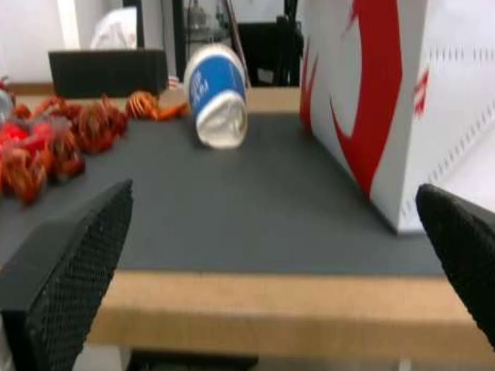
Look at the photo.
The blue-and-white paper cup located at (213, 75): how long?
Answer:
My estimate is 0.132 meters.
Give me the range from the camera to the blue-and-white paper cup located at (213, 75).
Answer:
Depth: 0.453 meters.
